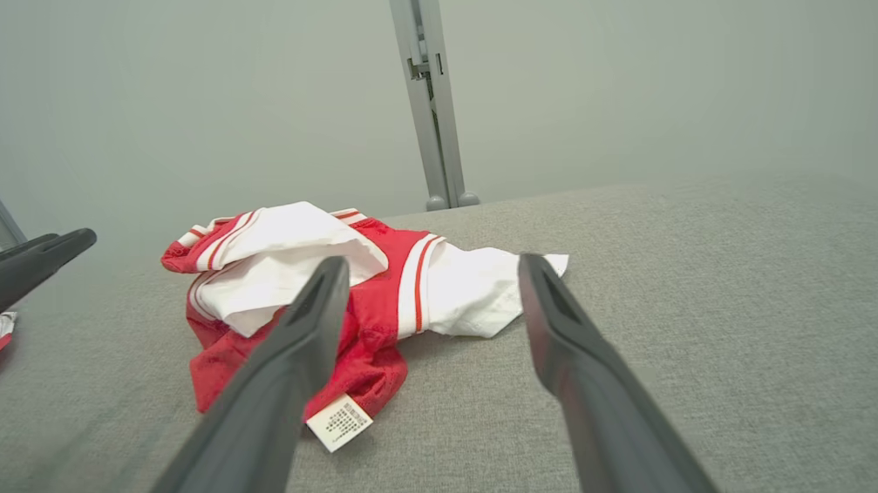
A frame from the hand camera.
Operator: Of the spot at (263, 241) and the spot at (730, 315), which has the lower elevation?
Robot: The spot at (730, 315).
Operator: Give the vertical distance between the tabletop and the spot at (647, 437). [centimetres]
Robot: Roughly 14.9 cm.
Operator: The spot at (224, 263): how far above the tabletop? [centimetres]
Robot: Roughly 8.1 cm.
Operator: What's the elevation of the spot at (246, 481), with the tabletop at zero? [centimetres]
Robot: Roughly 15.7 cm.
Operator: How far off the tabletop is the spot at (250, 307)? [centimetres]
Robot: Roughly 6.6 cm.
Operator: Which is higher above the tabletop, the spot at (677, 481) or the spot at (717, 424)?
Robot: The spot at (677, 481).
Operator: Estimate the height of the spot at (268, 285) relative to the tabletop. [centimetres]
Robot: Roughly 7.0 cm.
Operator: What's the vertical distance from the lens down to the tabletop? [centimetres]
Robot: Roughly 21.0 cm.
